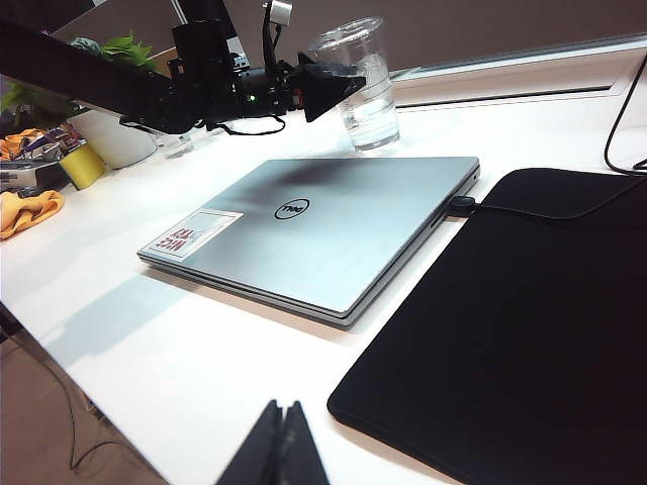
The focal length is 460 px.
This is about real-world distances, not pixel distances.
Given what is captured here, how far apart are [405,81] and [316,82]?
1.141 feet

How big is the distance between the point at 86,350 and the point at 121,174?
0.628m

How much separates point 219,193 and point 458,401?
1.461 ft

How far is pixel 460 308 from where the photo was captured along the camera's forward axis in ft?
0.986

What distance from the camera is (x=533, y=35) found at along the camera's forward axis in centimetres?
65.5

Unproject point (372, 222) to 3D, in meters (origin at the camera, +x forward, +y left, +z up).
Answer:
(0.406, -0.038, 0.016)

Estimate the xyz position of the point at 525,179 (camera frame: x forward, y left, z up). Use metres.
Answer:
(0.407, -0.173, 0.054)

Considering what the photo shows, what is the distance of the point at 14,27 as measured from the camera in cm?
39.8

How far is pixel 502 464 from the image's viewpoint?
0.209 m

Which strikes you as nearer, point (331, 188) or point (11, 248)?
point (331, 188)

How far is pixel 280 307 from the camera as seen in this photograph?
379 mm

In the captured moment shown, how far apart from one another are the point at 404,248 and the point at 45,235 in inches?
26.88

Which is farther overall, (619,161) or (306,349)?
(619,161)

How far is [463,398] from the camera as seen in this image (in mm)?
243

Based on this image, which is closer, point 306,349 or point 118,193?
point 306,349

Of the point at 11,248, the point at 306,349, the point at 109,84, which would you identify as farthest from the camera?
the point at 11,248

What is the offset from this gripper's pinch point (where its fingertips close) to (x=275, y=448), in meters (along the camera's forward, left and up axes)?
(-0.007, 0.001, -0.003)

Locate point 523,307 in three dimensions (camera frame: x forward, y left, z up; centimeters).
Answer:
(28.3, -11.9, -4.1)

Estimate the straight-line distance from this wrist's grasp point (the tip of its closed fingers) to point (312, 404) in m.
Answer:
0.198

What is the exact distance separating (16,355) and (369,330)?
7.603 ft

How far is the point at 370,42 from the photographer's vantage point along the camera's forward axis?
52.4cm

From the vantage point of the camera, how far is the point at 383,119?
1.890ft

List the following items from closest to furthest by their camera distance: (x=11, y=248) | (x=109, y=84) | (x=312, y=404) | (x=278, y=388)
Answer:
(x=312, y=404) < (x=278, y=388) < (x=109, y=84) < (x=11, y=248)

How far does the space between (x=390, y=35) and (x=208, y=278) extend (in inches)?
22.90

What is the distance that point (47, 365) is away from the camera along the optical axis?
1.921m

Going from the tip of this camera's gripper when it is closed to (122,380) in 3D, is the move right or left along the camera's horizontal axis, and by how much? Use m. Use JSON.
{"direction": "left", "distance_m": 0.156}

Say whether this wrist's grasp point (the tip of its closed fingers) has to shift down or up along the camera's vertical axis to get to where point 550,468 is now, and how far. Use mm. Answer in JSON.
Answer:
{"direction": "down", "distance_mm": 62}
